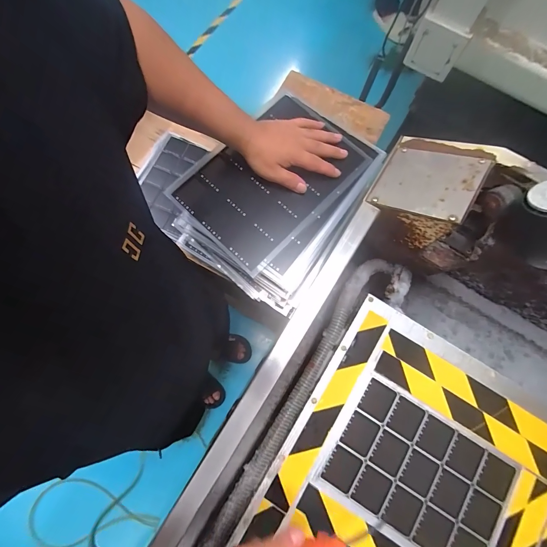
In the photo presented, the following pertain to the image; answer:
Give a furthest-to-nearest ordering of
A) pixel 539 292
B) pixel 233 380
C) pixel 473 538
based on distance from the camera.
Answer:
pixel 233 380 > pixel 539 292 > pixel 473 538

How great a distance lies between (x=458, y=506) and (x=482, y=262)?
1.464ft

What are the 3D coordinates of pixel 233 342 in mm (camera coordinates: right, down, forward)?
(-166, 287, 1269)

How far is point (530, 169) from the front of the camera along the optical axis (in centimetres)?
40.0

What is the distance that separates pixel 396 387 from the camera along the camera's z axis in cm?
49.9

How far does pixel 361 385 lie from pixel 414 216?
278mm

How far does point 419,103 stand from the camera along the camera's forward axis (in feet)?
3.604

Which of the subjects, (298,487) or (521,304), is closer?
(298,487)

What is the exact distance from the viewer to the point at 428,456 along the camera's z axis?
0.478m

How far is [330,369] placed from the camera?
1.659ft

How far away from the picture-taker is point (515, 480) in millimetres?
471

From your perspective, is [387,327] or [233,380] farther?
[233,380]

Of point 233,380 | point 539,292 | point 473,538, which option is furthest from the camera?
point 233,380

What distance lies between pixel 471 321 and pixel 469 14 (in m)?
0.807

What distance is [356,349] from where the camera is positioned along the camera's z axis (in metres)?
0.515

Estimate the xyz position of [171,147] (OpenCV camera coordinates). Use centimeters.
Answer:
(-28.8, -35.6, 85.8)

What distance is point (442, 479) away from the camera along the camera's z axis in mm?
470

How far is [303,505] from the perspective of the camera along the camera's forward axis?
45.3 centimetres

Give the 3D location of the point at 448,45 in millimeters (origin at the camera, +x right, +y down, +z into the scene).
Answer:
(456, -594, 793)

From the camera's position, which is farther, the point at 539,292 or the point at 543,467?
the point at 539,292

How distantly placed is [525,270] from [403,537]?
0.508 m

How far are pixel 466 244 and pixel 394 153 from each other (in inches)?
7.15

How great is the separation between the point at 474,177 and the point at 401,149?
11.4 cm
